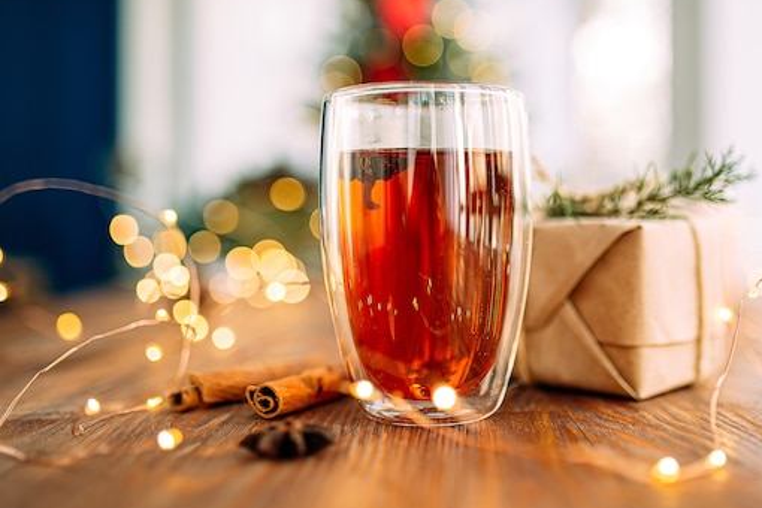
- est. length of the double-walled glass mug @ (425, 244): 12.5 centimeters
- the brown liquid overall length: 9.1 centimeters
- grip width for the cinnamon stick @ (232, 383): 1.3 centimeters
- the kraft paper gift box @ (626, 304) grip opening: 8.7 centimeters
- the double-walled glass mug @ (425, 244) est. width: 7.5 centimeters
